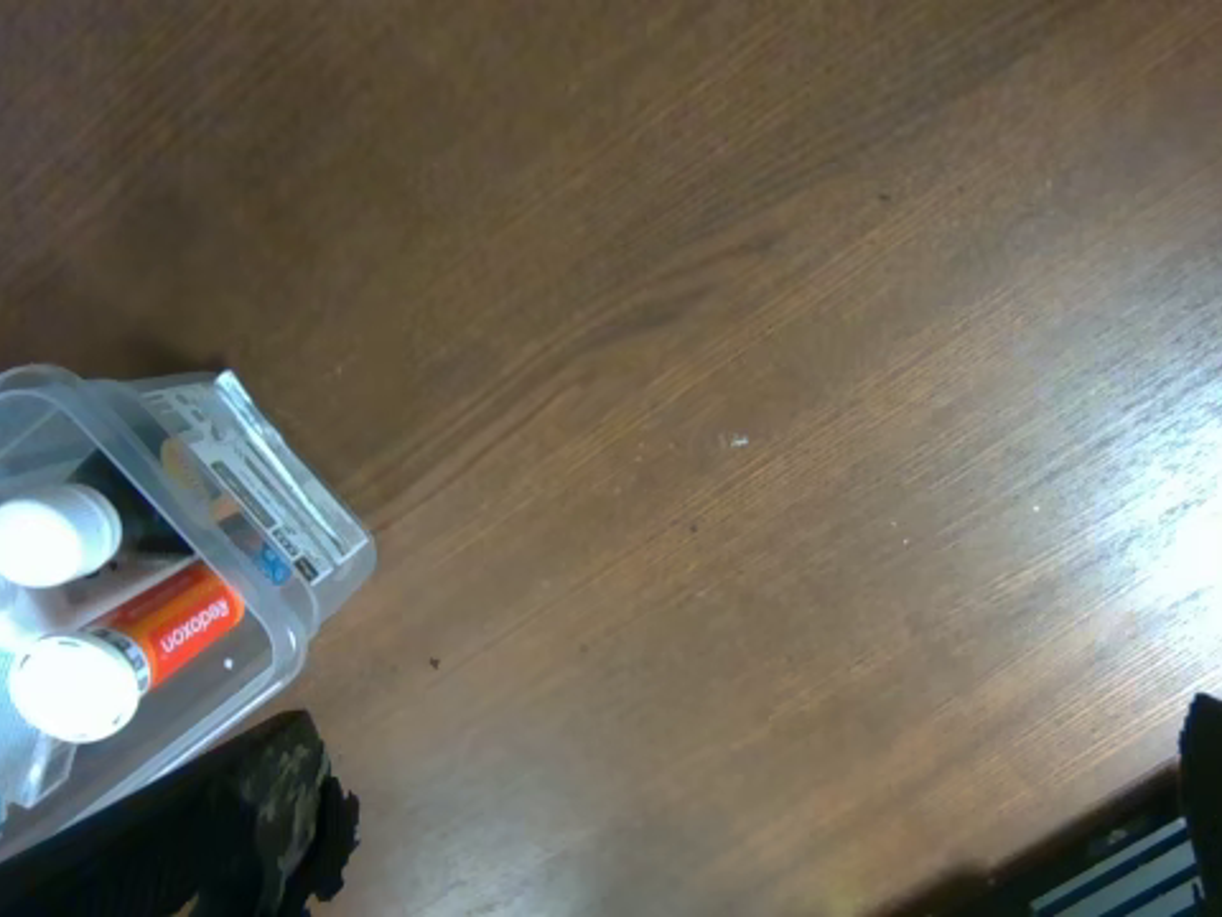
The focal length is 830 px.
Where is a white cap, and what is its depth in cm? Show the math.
Pixel: (52, 533)
Opposite edges: (38, 489), (67, 579)
Span in pixels = sqrt((67 - 38)^2 + (579 - 489)^2) = 95 px
Real span ≈ 2.9 cm
Depth = focal length * real span / span in pixels = 830 * 2.9 / 95 = 25.3 cm
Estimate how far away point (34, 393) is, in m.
0.256
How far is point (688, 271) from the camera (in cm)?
34.3
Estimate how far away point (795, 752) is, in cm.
39.6
